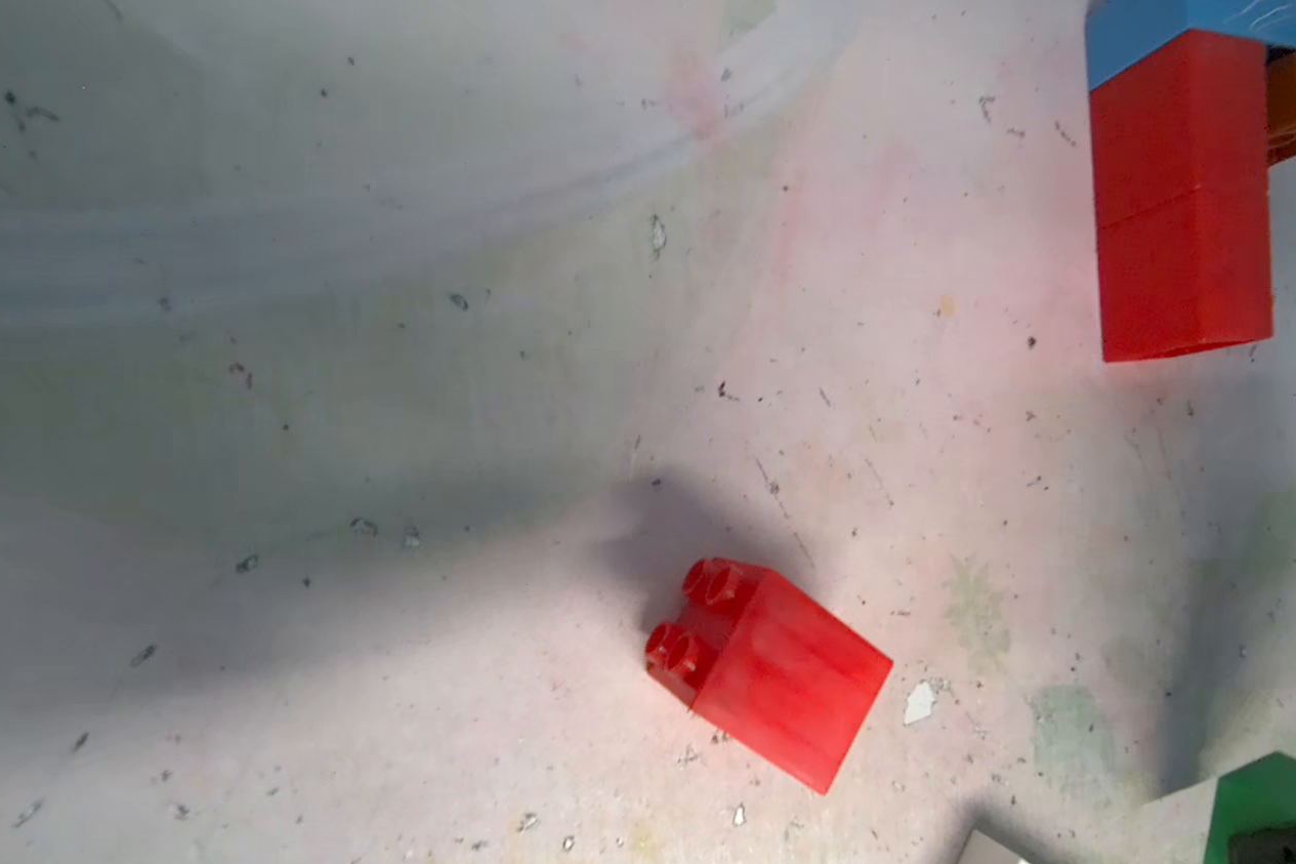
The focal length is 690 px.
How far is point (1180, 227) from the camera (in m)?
0.190
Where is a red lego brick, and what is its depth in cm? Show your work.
Pixel: (766, 665)
Edges: (725, 731), (811, 599)
Span in pixels = √((811 - 725)² + (731 - 599)²) = 158 px
Real span ≈ 3.1 cm
Distance from the camera = focal length · real span / span in pixels = 690 · 3.1 / 158 = 13.5 cm
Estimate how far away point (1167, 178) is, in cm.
19.1
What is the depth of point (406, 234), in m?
0.140
